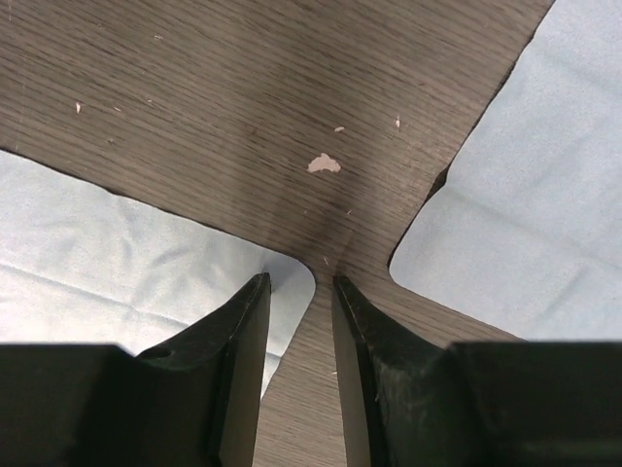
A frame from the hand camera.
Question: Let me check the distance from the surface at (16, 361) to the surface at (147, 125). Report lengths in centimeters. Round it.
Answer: approx. 11cm

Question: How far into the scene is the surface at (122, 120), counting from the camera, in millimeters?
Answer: approx. 126mm

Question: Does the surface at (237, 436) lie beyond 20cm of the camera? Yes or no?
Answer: no

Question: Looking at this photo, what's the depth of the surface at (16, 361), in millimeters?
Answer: approx. 33mm

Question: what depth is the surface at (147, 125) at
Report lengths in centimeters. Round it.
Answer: approx. 13cm

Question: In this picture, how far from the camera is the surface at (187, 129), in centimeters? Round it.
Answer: approx. 13cm

